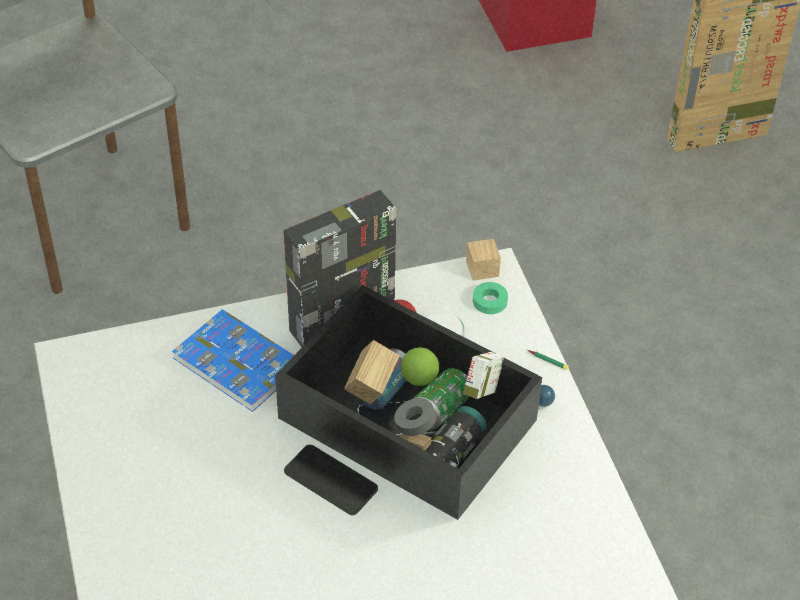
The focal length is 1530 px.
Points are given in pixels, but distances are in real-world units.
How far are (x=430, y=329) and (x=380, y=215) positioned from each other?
0.221 metres

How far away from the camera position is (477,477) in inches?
100.98

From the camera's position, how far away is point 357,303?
2.761 meters

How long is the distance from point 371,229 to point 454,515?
524 mm

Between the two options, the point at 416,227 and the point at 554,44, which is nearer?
the point at 416,227

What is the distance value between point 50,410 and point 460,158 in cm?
181.9

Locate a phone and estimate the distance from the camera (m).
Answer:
(331, 479), 2.619 m

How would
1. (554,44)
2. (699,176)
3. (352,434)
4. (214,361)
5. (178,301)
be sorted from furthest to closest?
(554,44) → (699,176) → (178,301) → (214,361) → (352,434)

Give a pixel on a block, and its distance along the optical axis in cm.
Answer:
(371, 372), 262.0 cm

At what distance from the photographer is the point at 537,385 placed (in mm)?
2631

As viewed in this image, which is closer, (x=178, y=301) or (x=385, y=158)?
(x=178, y=301)

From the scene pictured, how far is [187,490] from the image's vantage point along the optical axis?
2609 mm

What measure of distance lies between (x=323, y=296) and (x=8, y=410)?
3.967ft

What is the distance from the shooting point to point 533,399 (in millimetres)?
2647

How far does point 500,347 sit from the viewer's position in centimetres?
283.7

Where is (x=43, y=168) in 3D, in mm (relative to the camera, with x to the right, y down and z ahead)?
(-979, -361, 4196)

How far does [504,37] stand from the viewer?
4.555 m

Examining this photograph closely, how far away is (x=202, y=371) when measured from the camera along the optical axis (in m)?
2.762

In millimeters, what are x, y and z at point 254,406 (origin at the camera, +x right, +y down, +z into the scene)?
(-259, 190, 2725)
